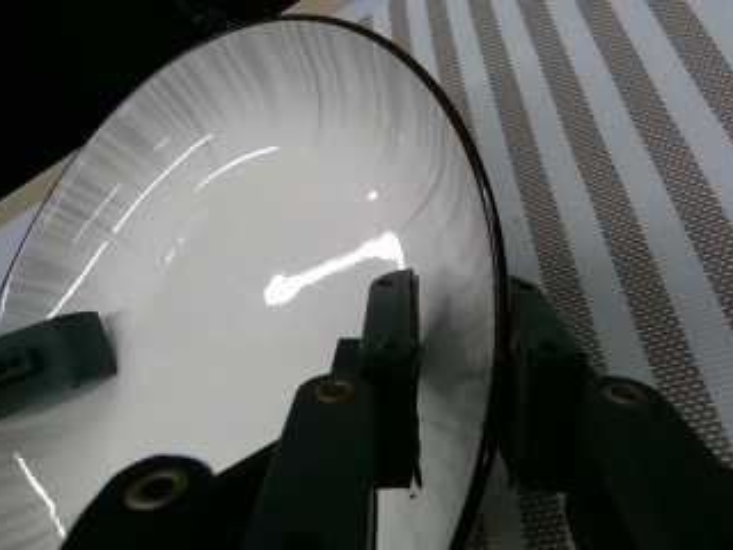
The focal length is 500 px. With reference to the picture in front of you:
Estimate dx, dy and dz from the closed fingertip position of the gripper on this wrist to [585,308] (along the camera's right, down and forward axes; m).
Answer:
(0.054, 0.004, 0.044)

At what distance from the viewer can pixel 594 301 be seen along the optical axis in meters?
0.154

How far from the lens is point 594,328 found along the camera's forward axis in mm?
151

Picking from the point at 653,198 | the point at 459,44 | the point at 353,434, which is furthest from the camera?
the point at 459,44

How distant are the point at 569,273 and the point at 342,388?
0.118 metres

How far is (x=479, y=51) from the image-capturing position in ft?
0.770

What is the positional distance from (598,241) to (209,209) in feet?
0.458

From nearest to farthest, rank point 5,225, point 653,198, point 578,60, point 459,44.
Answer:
point 653,198
point 578,60
point 459,44
point 5,225

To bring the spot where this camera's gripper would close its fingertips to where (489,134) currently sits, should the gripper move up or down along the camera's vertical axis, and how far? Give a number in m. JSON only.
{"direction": "up", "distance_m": 0.066}

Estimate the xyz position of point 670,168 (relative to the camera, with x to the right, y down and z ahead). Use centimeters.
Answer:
(10.1, -3.6, 15.9)

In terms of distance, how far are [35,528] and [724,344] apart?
0.745 feet

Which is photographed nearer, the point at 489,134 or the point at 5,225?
the point at 489,134

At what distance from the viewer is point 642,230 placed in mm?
155

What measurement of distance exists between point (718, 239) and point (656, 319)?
0.100ft

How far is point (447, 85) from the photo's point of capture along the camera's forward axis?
9.30 inches

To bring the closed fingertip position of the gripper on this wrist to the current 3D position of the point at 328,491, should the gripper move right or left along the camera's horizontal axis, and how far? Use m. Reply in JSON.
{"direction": "left", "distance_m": 0.020}

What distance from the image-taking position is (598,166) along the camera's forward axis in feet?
0.569

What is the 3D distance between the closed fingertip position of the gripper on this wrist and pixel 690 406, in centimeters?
7.9

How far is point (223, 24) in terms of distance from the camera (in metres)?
1.396

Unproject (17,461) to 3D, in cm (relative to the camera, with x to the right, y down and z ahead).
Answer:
(-12.6, 6.8, 18.8)

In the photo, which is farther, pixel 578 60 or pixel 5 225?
pixel 5 225

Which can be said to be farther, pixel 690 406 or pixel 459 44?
pixel 459 44

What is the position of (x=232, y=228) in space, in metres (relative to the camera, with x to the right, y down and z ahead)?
(-0.048, -0.017, 0.184)

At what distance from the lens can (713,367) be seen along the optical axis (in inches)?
5.06

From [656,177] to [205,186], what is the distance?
161 millimetres

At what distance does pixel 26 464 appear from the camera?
0.613 ft

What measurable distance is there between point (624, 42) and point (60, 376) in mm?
243
